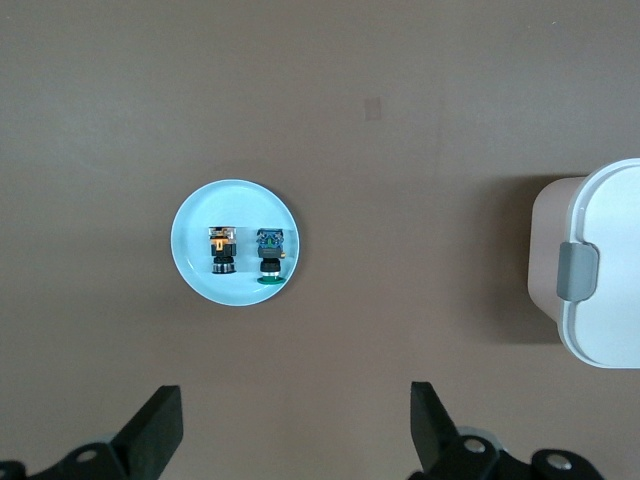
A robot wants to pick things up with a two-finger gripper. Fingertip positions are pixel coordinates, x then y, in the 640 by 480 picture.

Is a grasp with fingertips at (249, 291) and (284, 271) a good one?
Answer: No

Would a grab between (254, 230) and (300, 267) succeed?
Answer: Yes

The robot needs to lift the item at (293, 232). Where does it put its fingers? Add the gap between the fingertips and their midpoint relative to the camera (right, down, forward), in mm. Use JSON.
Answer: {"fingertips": [[254, 265], [279, 297]], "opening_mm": 61, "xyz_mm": [-83, 55, 572]}

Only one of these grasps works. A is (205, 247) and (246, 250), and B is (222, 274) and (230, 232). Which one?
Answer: A

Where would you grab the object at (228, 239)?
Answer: [[208, 248], [243, 248]]

